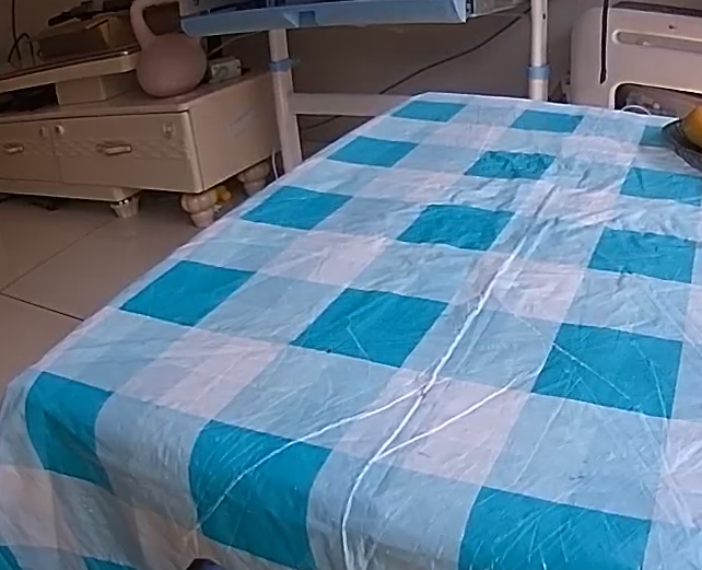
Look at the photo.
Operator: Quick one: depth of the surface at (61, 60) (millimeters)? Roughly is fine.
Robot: 1674
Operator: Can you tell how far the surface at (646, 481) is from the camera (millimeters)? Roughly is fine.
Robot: 193
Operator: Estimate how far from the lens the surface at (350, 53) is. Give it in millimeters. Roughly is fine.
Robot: 1550
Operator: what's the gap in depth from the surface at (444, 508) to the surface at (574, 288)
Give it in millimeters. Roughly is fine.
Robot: 113
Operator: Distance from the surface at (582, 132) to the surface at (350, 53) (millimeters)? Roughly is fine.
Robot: 1130
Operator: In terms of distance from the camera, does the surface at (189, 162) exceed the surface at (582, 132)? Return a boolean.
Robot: True
